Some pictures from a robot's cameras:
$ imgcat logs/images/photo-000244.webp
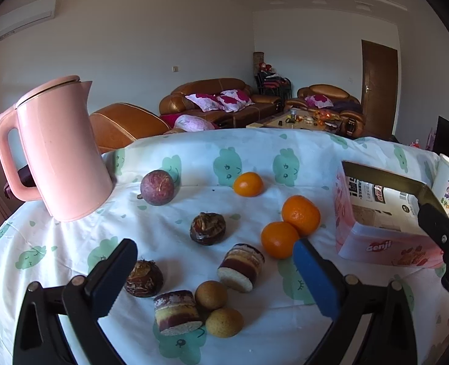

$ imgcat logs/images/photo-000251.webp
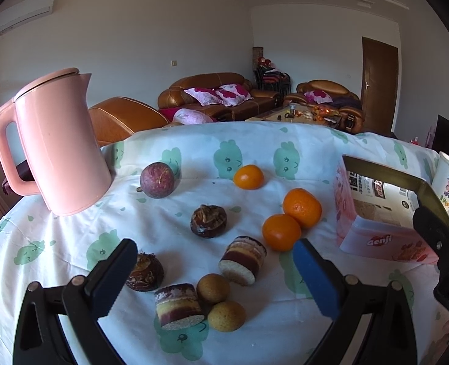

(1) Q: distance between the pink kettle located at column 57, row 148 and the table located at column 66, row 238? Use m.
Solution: around 0.124 meters
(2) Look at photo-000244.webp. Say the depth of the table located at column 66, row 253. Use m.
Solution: around 0.166 meters
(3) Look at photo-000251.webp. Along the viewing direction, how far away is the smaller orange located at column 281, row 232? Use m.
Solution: around 0.165 meters
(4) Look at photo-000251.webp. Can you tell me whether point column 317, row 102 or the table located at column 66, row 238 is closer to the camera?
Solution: the table located at column 66, row 238
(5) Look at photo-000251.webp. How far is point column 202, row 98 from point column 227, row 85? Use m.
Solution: around 0.854 meters
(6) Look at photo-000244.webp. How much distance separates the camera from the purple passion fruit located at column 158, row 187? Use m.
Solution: around 0.228 meters
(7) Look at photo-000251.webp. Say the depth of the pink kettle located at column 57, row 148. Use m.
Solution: around 0.179 meters
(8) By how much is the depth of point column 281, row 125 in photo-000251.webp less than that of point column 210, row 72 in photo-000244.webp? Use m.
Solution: 2.657 meters
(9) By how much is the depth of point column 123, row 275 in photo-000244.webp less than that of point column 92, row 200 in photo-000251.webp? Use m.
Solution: 0.164 meters
